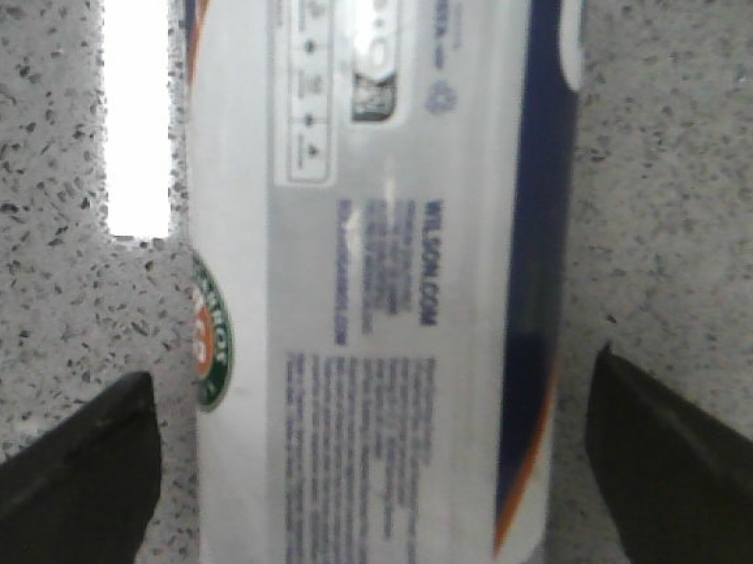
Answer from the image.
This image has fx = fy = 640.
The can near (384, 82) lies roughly 6.2 cm from the fingertips.
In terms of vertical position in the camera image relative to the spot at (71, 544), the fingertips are further up.
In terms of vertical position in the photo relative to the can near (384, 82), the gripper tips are further down.
